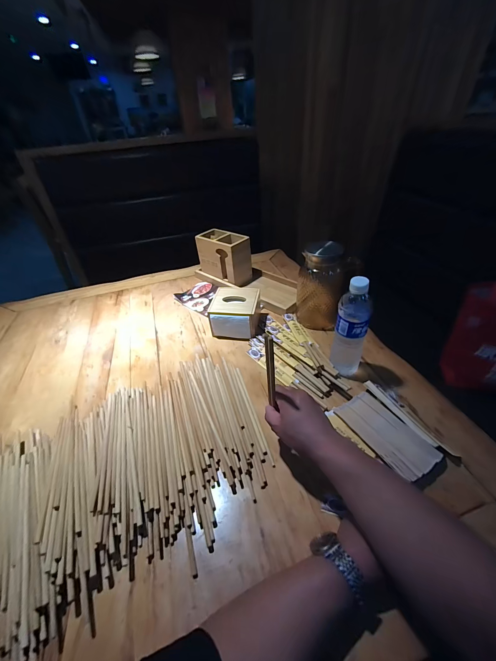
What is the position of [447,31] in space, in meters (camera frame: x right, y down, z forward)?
(0.905, -1.355, 1.208)

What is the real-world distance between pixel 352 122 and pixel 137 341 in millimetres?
1501

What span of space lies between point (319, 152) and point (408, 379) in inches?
52.62

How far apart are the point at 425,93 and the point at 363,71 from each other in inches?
14.88

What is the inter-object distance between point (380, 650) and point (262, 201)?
6.380 ft

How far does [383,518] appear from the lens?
11.52 inches

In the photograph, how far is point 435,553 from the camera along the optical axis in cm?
25.8

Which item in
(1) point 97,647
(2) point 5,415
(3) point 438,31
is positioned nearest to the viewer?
(1) point 97,647

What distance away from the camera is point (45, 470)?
43.6cm

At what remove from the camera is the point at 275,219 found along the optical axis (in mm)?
1807

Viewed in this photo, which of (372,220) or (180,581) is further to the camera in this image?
(372,220)

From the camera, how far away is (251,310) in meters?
0.667

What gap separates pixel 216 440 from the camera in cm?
47.5

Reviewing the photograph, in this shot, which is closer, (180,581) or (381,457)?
(180,581)

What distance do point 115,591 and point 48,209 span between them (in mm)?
1704

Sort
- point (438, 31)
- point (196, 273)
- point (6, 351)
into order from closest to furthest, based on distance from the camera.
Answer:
point (6, 351) → point (196, 273) → point (438, 31)

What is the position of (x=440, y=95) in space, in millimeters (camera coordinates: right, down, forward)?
(974, -1190, 1352)

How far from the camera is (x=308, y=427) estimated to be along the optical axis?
37.0cm

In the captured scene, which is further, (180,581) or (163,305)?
(163,305)

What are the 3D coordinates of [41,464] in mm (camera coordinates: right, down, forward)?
(-348, 226, 450)

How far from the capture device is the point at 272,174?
168.3 cm

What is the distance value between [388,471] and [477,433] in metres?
0.259

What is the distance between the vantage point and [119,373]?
64.8 cm
